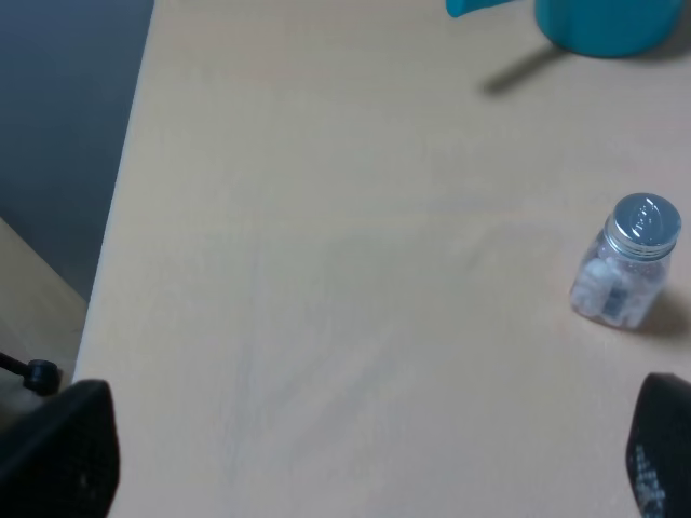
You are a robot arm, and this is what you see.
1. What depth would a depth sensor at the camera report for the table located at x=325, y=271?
about 44 cm
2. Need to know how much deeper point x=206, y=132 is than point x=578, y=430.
about 18 cm
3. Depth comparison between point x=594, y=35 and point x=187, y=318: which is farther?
point x=594, y=35
